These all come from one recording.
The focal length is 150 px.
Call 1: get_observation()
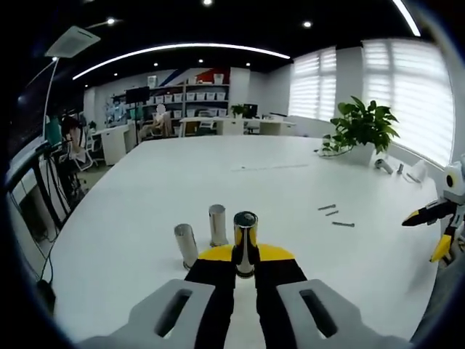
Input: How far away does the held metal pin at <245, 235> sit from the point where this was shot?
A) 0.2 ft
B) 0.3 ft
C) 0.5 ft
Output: B)
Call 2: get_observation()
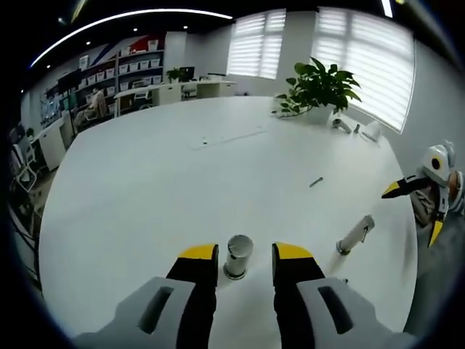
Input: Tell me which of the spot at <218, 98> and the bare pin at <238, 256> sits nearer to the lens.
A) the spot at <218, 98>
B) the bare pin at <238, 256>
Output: B)
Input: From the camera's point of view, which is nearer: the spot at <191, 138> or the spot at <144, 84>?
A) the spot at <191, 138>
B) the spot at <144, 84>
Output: A)
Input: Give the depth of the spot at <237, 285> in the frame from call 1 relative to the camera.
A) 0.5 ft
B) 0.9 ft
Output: A)
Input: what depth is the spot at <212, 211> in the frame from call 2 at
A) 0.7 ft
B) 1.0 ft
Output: A)
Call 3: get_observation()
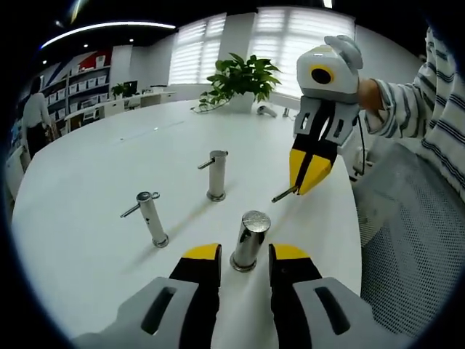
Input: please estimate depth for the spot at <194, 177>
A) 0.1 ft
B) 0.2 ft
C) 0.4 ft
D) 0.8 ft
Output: D)
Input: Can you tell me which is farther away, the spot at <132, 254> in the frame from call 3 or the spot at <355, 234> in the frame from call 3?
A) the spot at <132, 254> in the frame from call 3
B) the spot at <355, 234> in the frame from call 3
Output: B)
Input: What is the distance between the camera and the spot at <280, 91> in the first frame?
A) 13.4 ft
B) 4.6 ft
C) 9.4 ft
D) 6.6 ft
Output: A)
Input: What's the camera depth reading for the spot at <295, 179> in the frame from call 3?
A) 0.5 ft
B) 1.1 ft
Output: A)
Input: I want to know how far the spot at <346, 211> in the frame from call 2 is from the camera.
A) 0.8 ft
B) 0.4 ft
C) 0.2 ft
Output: A)
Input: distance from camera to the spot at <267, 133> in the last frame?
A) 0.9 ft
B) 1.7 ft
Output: B)
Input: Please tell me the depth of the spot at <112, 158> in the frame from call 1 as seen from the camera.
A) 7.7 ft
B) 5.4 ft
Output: A)
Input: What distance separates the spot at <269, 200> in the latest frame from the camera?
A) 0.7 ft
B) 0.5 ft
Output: A)
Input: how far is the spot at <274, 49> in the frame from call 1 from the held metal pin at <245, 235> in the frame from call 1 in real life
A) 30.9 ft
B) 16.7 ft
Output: B)
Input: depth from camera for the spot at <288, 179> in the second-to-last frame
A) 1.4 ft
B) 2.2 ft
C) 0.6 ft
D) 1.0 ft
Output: D)
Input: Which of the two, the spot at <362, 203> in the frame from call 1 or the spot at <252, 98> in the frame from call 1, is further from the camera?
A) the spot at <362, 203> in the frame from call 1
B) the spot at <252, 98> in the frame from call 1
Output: B)
